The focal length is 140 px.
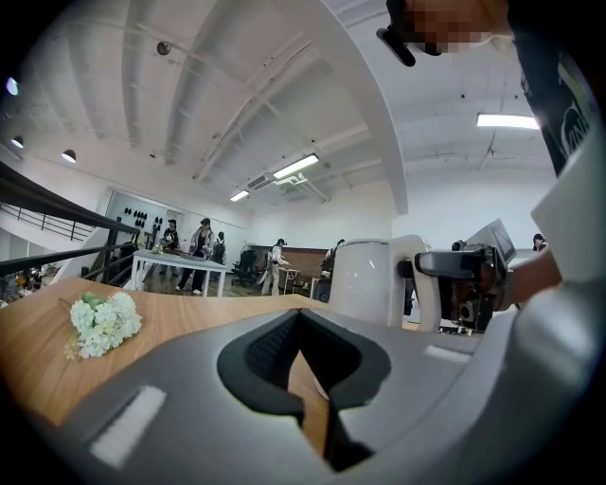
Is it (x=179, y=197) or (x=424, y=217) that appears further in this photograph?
(x=179, y=197)

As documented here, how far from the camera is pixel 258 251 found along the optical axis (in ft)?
18.559

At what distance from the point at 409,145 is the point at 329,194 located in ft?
8.121

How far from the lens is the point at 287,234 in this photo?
4906mm

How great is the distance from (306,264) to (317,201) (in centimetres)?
200.5

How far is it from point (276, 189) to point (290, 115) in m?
2.640

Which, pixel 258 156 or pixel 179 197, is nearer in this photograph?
pixel 258 156

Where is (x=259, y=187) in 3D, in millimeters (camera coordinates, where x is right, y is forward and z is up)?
(-1128, 3788, 1488)

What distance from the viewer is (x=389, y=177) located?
163.6cm

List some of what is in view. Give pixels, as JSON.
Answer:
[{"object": "kettle", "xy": [361, 279]}]

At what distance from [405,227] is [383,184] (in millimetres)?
1416

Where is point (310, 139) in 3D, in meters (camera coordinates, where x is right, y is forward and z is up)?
(0.218, 2.752, 2.204)

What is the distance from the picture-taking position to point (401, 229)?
8.245 feet

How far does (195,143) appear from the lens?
3027 millimetres

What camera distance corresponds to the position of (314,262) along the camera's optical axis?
3.985 m

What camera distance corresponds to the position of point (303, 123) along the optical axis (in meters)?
2.371

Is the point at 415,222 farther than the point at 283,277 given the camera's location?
No

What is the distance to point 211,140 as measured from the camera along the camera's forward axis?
2.876m
